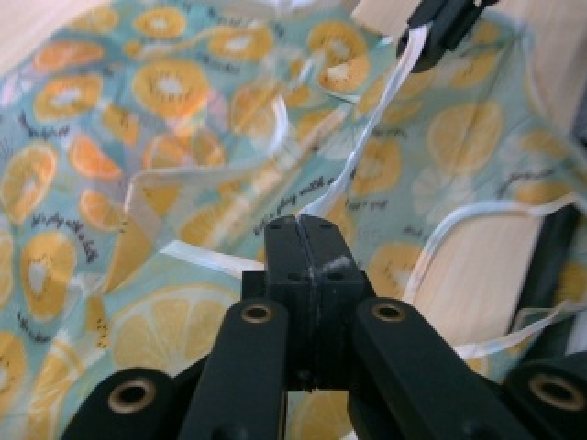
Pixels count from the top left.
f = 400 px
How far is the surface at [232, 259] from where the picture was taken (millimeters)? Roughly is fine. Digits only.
241
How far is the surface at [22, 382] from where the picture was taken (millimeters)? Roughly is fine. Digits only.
221
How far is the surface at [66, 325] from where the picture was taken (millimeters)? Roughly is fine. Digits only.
231
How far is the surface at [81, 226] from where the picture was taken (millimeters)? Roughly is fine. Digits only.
228
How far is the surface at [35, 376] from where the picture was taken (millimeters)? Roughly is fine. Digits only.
223
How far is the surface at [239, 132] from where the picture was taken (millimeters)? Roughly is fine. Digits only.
263
